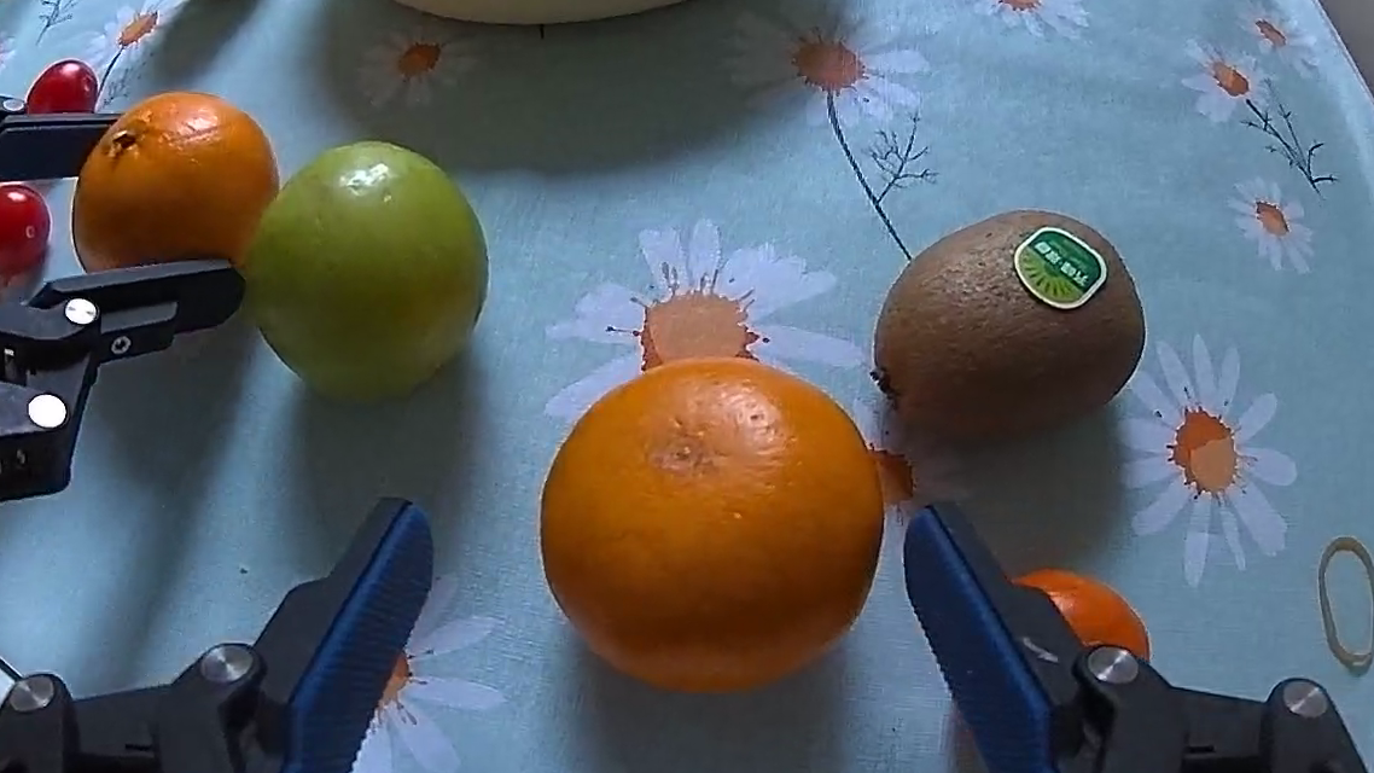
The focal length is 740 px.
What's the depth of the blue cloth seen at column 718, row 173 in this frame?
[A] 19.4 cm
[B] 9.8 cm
A
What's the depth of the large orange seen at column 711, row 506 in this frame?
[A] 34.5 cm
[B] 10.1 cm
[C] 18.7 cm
B
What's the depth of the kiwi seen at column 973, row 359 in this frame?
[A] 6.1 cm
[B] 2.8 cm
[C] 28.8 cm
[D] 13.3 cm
D
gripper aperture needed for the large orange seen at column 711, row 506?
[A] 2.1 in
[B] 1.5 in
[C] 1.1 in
A
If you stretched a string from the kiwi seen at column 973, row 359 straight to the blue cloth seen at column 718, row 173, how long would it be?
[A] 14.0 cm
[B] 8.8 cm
B
